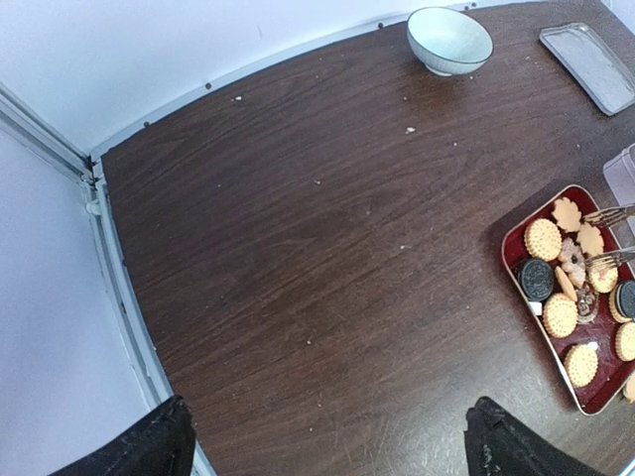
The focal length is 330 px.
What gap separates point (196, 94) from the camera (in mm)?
397

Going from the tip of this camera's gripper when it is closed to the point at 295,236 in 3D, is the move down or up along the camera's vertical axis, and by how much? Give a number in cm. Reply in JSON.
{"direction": "up", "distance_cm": 6.4}

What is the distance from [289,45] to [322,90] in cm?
10.6

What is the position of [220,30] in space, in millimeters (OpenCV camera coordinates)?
(-130, -269, 340)

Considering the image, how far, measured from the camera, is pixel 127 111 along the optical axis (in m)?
0.371

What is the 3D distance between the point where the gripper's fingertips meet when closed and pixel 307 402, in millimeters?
222

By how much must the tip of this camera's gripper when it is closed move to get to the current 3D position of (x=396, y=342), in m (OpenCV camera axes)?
(0.067, 0.038, 0.212)

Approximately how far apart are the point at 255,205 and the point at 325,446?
0.834 feet

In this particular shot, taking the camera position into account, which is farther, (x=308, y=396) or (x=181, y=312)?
(x=181, y=312)

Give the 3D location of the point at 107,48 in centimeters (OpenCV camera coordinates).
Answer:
(-24.7, -22.6, 27.6)

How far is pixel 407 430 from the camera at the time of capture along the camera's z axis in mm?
283

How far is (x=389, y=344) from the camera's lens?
30.5 cm

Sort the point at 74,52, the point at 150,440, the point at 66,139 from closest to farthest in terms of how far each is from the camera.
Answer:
the point at 150,440 < the point at 74,52 < the point at 66,139

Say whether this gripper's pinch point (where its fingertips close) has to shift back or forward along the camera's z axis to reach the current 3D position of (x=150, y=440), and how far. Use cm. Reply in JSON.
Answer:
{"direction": "back", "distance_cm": 2.5}

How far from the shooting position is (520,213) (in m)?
0.335

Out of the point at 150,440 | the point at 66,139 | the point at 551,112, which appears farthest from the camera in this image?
the point at 551,112

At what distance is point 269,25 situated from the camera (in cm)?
36.7

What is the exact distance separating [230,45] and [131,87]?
0.140 metres

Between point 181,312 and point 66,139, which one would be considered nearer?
point 181,312

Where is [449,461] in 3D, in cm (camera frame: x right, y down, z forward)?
(12.5, 21.5, 27.2)

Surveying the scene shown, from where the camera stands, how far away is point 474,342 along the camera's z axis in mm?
302

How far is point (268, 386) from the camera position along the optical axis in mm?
298

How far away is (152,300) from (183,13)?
12.81 inches

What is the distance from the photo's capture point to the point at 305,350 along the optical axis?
0.306 m

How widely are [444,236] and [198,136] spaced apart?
306 mm

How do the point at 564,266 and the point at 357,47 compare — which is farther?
the point at 357,47

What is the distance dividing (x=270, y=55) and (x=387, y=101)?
7.12 inches
